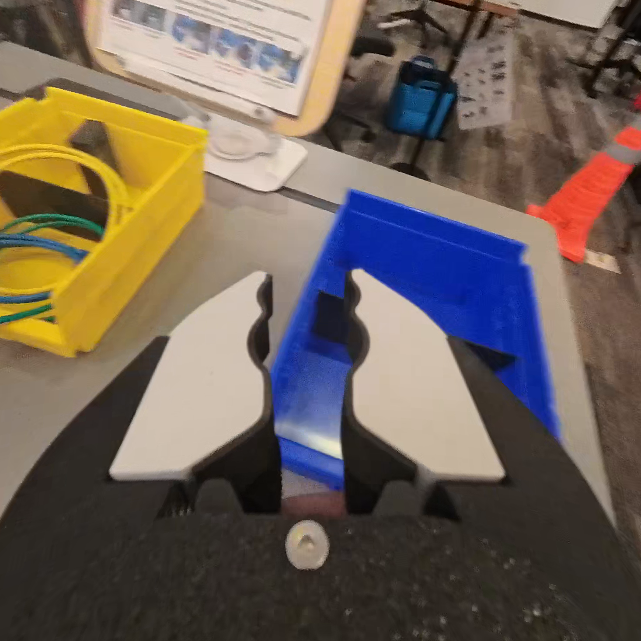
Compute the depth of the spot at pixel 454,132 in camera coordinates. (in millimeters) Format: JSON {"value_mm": 2301}
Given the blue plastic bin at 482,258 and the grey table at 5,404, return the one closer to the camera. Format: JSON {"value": "grey table"}
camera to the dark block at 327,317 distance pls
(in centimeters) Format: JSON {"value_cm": 36.6}
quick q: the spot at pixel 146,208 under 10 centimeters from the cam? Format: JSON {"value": false}
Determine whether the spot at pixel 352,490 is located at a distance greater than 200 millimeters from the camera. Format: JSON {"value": true}
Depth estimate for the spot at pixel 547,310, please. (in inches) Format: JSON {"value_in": 19.4}
